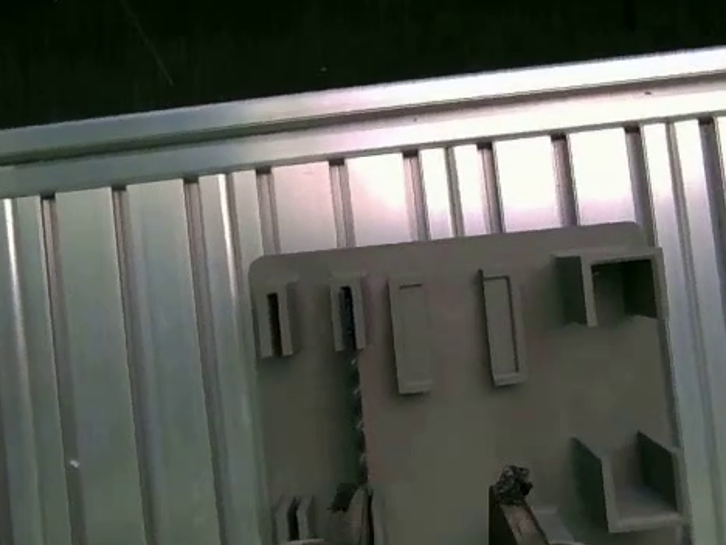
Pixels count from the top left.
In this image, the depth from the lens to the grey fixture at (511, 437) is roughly 31.8 centimeters.
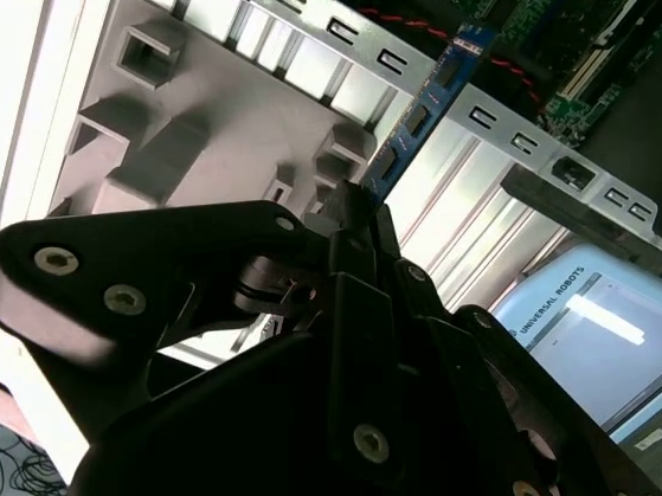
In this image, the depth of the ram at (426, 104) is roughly 14.9 centimeters.
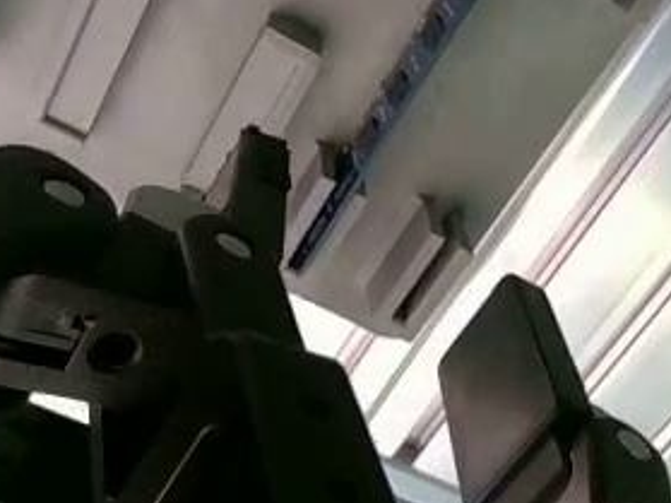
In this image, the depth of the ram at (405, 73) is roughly 26.2 centimeters.
